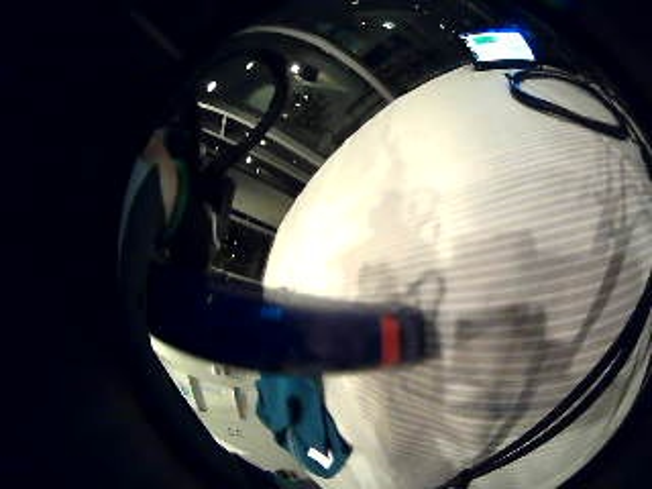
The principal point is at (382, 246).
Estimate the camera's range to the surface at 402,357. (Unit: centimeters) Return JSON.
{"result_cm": 7.0}

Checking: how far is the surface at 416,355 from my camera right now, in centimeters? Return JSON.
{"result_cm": 7.8}

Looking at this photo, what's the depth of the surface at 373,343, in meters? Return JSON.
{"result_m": 0.065}

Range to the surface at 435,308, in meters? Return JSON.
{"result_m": 0.094}

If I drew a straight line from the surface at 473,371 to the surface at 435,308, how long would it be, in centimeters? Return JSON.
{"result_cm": 4.6}

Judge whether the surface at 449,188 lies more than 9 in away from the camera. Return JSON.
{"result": false}

